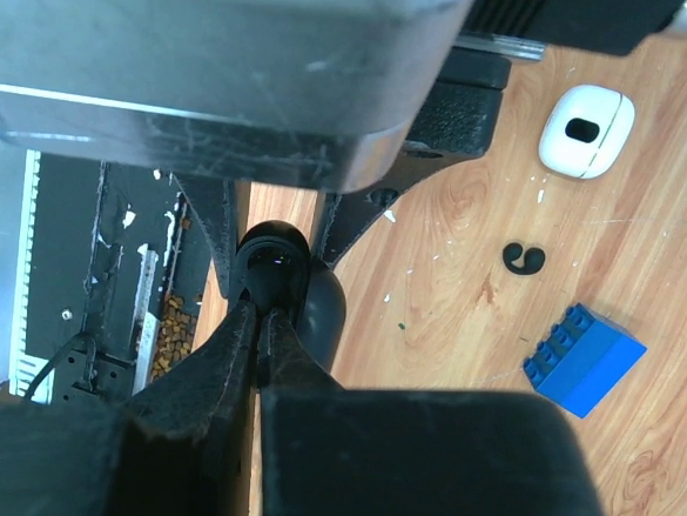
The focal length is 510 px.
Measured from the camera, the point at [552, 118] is 32.8 cm away.
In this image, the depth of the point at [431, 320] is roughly 38.8 cm.
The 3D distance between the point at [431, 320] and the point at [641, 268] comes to 14.3 cm.
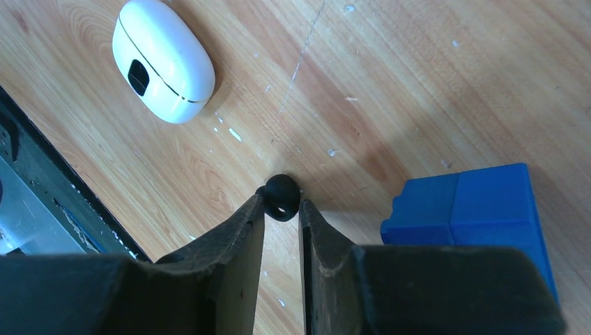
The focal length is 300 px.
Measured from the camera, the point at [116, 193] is 27.0 cm away.
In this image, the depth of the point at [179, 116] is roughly 14.4 cm.
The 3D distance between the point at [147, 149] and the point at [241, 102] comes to 10.1 cm.
